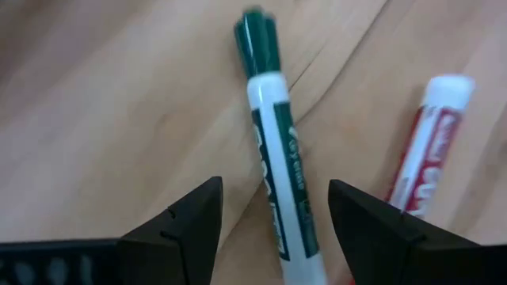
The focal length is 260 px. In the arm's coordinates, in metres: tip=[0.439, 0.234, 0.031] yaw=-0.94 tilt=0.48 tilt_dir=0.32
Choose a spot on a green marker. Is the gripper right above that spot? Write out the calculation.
Green marker: pixel (279, 165)
Spot straight below the gripper: (279, 189)
Offset right in the picture ≈ -0.002 m
Offset up in the picture ≈ 0.010 m
Picture right, in the arm's axes = (cos(yaw), sin(yaw)) = (cos(-0.94), sin(-0.94)) = (0.590, -0.808)
Picture up, in the arm's axes = (-sin(yaw), cos(yaw)) = (0.808, 0.590)
Move = offset right × picture right + offset up × picture up = -0.002 × (0.590, -0.808) + 0.010 × (0.808, 0.590) = (0.007, 0.008) m
New position = tip + move = (0.439, 0.234) + (0.007, 0.008) = (0.446, 0.242) m
Length of the move = √(0.007² + 0.008²) = 0.011 m
Lined up (within 0.02 m)? 0.011 < 0.02, so yes
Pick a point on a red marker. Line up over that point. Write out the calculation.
Red marker: pixel (425, 158)
Spot straight below the gripper: (279, 189)
Offset right in the picture ≈ 0.066 m
Offset up in the picture ≈ 0.014 m
Picture right, in the arm's axes = (cos(yaw), sin(yaw)) = (cos(-0.94), sin(-0.94)) = (0.590, -0.808)
Picture up, in the arm's axes = (-sin(yaw), cos(yaw)) = (0.808, 0.590)
Move = offset right × picture right + offset up × picture up = 0.066 × (0.590, -0.808) + 0.014 × (0.808, 0.590) = (0.050, -0.045) m
New position = tip + move = (0.439, 0.234) + (0.050, -0.045) = (0.489, 0.189) m
Length of the move = √(0.050² + (-0.045)²) = 0.067 m
Lined up already (within 0.02 m)? 0.067 ≥ 0.02, so no
